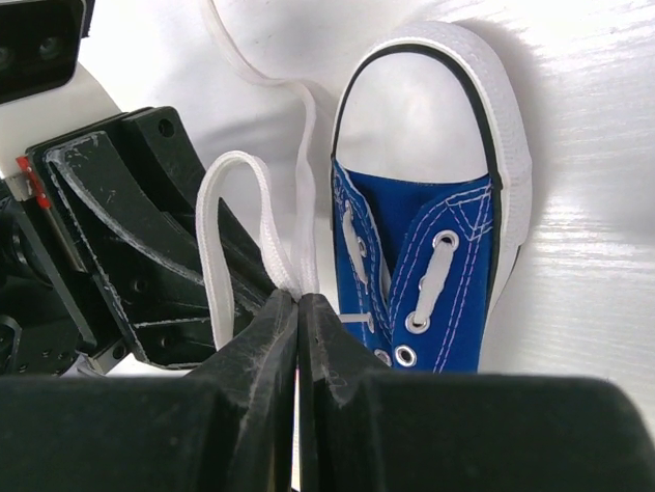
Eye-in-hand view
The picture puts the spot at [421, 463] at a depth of 31 mm.
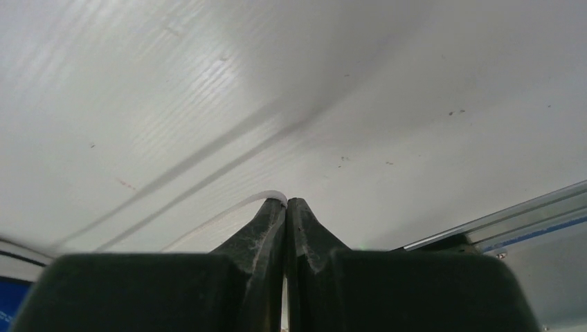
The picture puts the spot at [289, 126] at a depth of 160 mm.
